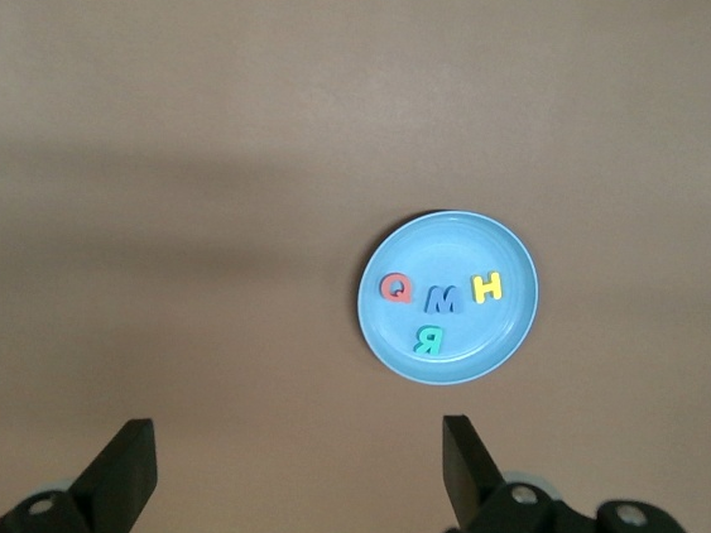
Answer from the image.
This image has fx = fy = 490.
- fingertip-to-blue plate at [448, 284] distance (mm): 403
